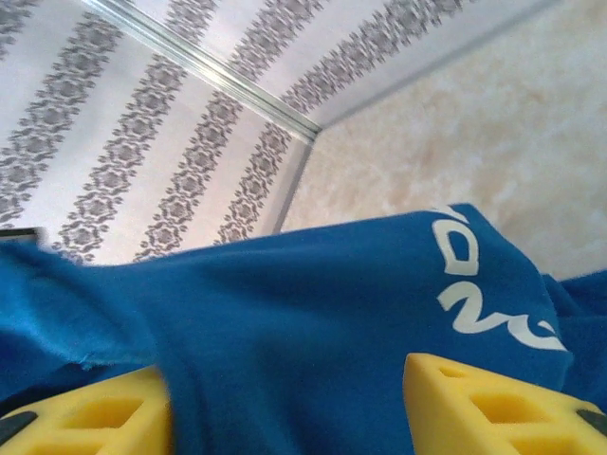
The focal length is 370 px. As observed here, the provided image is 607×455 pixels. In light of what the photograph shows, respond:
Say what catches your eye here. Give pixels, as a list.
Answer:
- smooth blue t-shirt (285,295)

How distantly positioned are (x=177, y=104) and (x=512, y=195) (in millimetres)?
671

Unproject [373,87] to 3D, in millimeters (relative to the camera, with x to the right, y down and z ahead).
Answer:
(129, -267, 689)

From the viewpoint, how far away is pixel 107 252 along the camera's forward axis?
2.322ft

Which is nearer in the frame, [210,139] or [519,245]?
[519,245]

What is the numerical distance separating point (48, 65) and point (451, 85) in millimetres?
692

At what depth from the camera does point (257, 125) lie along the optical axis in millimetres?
857

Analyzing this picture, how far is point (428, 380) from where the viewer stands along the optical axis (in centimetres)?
7.8

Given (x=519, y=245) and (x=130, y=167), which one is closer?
(x=519, y=245)

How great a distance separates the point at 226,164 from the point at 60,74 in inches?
13.49

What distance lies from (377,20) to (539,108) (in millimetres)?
298

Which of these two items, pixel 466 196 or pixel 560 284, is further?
pixel 466 196

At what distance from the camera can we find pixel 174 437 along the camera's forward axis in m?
0.071

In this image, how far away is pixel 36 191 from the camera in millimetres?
658

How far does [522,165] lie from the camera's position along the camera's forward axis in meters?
0.343

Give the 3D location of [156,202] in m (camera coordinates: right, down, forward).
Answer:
(-0.298, -0.059, 0.751)

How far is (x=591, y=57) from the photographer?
329 millimetres

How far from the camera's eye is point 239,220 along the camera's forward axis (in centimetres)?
83.2
